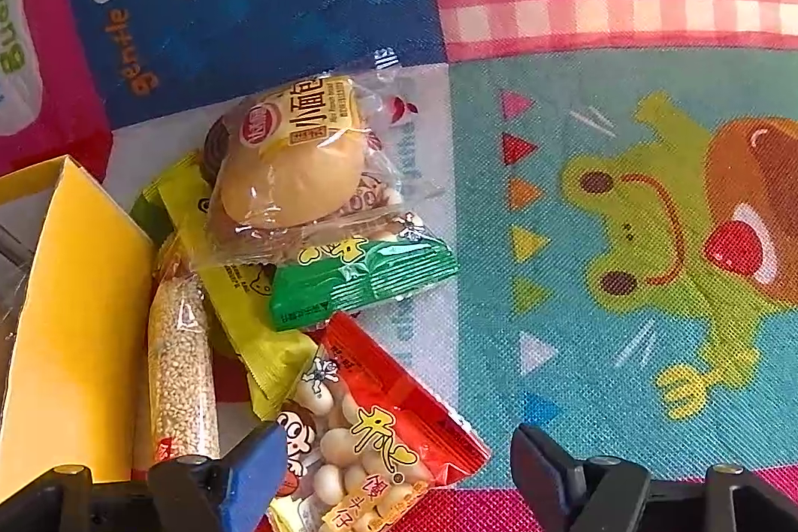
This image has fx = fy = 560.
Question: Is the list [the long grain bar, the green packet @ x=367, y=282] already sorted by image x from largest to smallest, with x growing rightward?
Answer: No.

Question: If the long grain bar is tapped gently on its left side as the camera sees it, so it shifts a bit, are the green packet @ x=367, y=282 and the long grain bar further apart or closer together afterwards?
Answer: Closer together.

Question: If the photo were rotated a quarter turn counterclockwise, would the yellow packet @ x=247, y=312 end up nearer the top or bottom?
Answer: Bottom.

